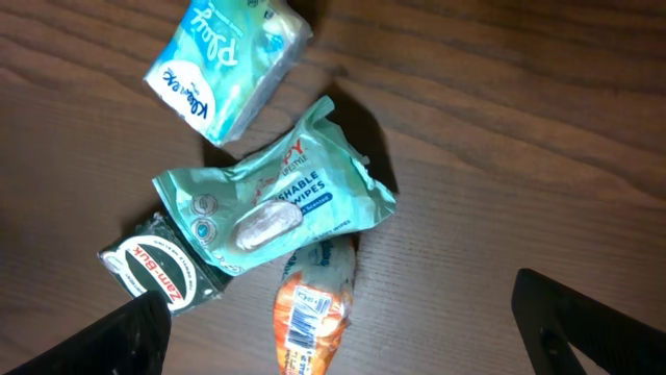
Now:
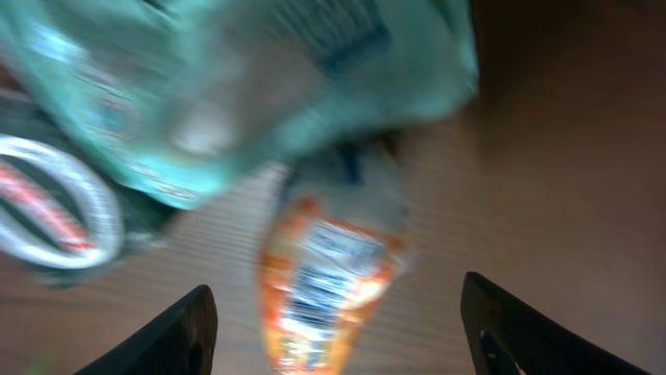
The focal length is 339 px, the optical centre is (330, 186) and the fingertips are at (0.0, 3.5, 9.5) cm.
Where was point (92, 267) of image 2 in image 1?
[175, 309]
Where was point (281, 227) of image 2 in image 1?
[283, 288]
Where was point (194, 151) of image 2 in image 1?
[241, 247]
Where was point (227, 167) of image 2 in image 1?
[257, 255]
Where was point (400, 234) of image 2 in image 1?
[340, 295]
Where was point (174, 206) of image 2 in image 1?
[229, 274]
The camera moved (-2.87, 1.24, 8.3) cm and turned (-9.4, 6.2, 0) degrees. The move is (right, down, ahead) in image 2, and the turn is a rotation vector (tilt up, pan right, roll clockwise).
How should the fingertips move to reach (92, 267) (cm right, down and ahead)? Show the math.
In image 1: (175, 309)
Lens distortion: small
Without the rotation = (175, 309) rotated by (9.4, -6.2, 0) degrees = (137, 254)
Parallax in x = 137 - 92 = 45 px
Pixels from centre = 137 - 330 = -193 px
Depth = (focal length * move right - pixels from centre * move ahead) / parallax = (339 * (-2.87) - (-193) * 8.3) / 45 = (-972.93 - (-1601.9)) / 45 = 628.97 / 45 = 14.0 cm
Right of the camera: about -10.0 cm
Down from the camera: about 3.4 cm
From the fingertips = (right, down, depth) - fingertips = (-10.0, 3.4, 14.0) - (0.0, 3.5, 9.5) = (-10.0, -0.1, 4.5) cm
Is that point where the fingertips would close? no
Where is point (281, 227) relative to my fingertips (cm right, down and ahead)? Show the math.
In image 1: (283, 288)
Lens distortion: small
Without the rotation = (283, 288) rotated by (9.4, -6.2, 0) degrees = (247, 231)
Parallax in x = 247 - 281 = -34 px
Pixels from centre = 247 - 330 = -83 px
Depth = (focal length * move right - pixels from centre * move ahead) / parallax = (339 * (-2.87) - (-83) * 8.3) / (-34) = (-972.93 - (-688.9)) / (-34) = -284.03 / (-34) = 8.4 cm
Right of the camera = (x - centre x) * depth / focal length = (281 - 330) * 8.4 / 339 = -1.2 cm
Down from the camera = (y - centre y) * depth / focal length = (227 - 186) * 8.4 / 339 = 1.0 cm
From the fingertips = (right, down, depth) - fingertips = (-1.2, 1.0, 8.4) - (0.0, 3.5, 9.5) = (-1.2, -2.5, -1.1) cm
Is that point where the fingertips would close? no
